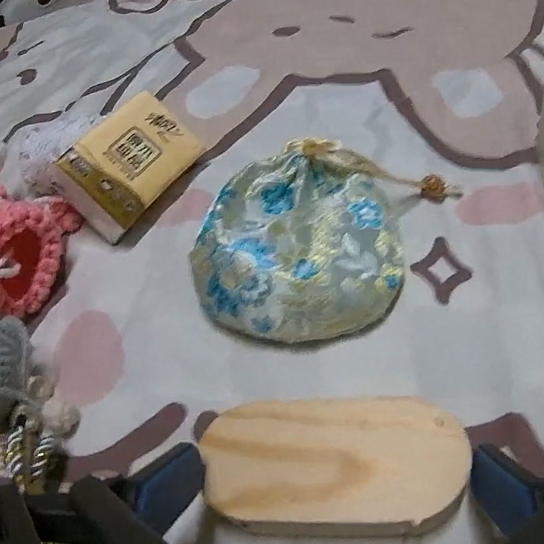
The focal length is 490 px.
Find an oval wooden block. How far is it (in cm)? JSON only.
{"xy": [305, 466], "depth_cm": 15.1}
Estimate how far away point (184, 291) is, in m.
0.217
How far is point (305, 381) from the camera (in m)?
0.191
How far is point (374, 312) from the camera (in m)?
0.199
